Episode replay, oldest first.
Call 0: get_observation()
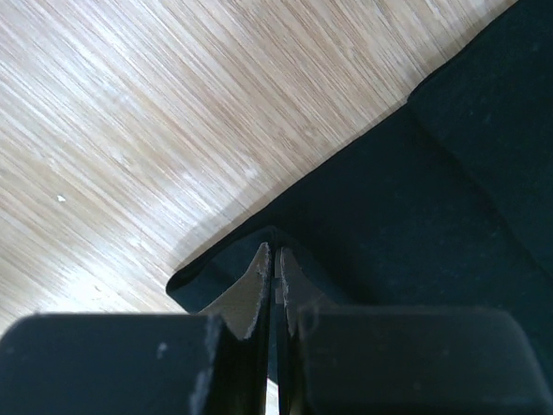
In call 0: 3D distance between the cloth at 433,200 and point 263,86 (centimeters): 9.6
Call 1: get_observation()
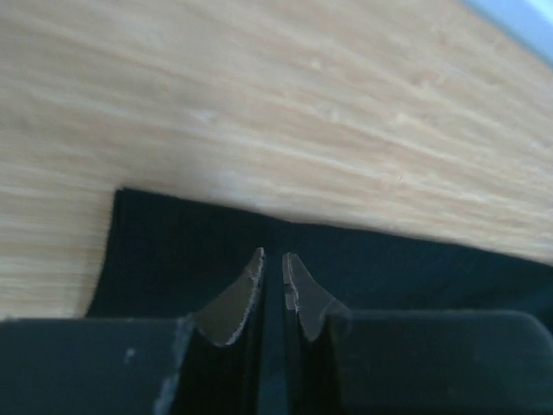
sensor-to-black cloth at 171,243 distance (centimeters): 15.9
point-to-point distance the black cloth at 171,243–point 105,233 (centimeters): 2.6
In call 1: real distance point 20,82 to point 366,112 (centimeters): 15.3
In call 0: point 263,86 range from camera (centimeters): 15.7
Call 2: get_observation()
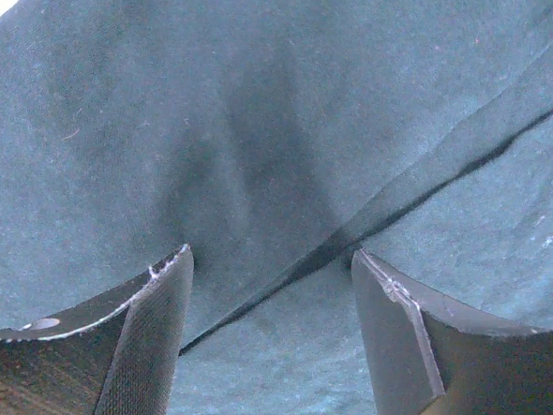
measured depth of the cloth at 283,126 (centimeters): 13.2
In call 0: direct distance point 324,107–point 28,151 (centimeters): 14.1
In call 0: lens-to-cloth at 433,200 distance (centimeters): 17.5
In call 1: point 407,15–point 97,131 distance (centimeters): 16.7
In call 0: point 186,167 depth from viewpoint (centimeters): 17.5
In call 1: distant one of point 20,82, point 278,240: point 278,240
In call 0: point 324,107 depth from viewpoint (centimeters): 16.0
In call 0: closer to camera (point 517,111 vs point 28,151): point 517,111
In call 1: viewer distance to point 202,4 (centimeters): 14.6
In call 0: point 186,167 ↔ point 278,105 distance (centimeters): 5.2
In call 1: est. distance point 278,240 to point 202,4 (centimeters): 10.9
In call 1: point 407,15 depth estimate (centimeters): 19.6
